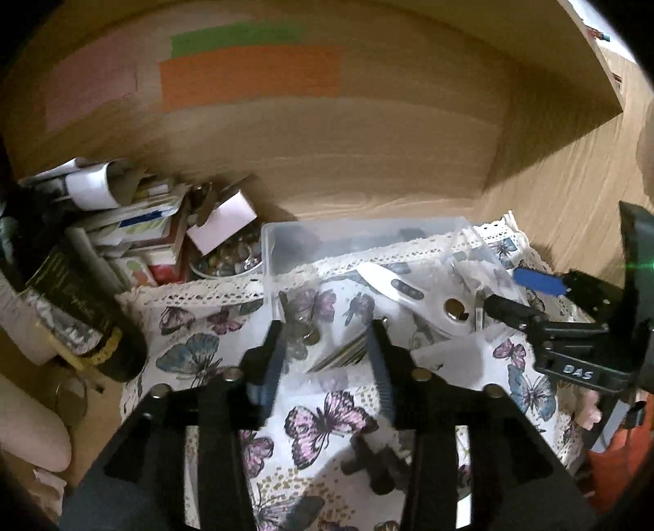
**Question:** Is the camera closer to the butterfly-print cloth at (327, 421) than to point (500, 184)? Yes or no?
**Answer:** yes

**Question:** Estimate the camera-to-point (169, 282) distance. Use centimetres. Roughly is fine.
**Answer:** 22 cm

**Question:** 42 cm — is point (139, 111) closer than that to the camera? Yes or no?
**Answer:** yes

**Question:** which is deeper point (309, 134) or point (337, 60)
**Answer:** point (309, 134)

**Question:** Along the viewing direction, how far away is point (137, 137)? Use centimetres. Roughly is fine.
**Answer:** 20 cm

